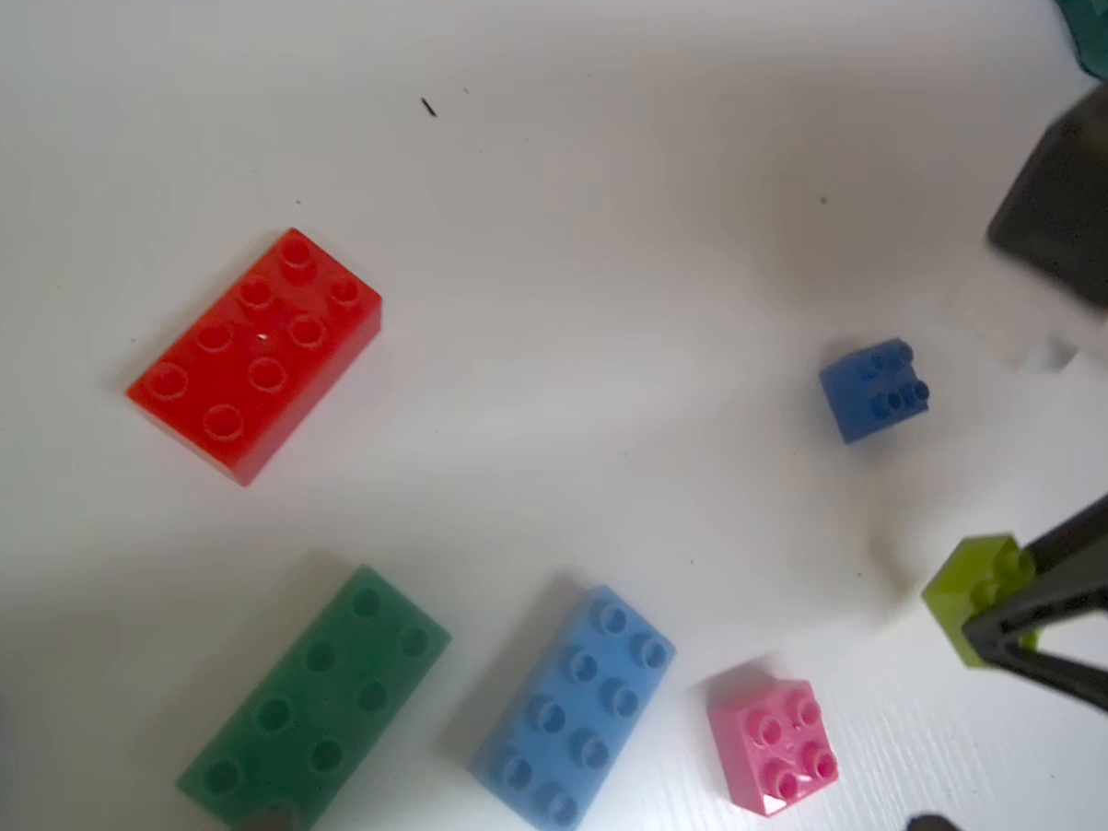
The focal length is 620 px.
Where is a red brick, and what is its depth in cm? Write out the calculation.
Pixel: (256, 355)
Endpoints: (184, 442), (338, 261)
Span in the image = sqrt((338 - 184)^2 + (442 - 261)^2) = 238 px
Physical span: about 6.4 cm
Distance = focal length * physical span / span in the image = 620 * 6.4 / 238 = 16.7 cm
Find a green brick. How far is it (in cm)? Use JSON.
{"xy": [315, 702], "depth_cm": 15.5}
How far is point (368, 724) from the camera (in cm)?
16.0
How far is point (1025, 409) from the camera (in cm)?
30.3
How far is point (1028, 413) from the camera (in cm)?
30.4
